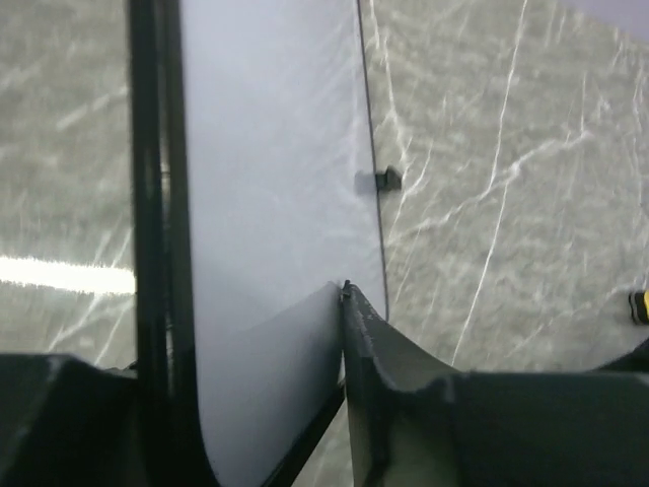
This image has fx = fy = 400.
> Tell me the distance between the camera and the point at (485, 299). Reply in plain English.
378 mm or so.
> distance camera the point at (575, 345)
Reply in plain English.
Roughly 405 mm.
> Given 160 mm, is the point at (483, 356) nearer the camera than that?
no
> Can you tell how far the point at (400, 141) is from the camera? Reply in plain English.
That's 385 mm.
